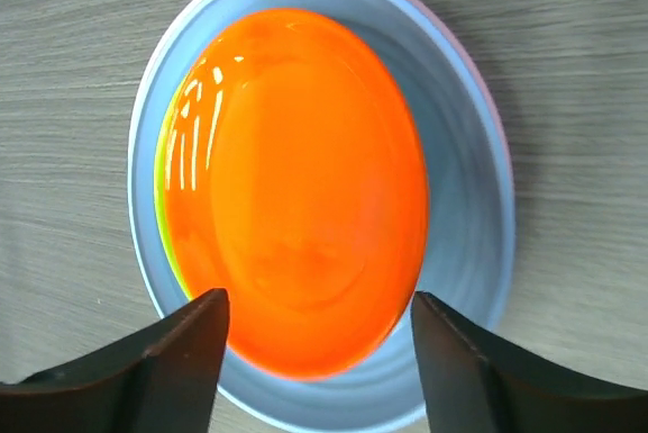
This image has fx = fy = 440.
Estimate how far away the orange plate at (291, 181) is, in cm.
17.8
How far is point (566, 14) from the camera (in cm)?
15.3
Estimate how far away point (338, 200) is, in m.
0.18
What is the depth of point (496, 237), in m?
0.17
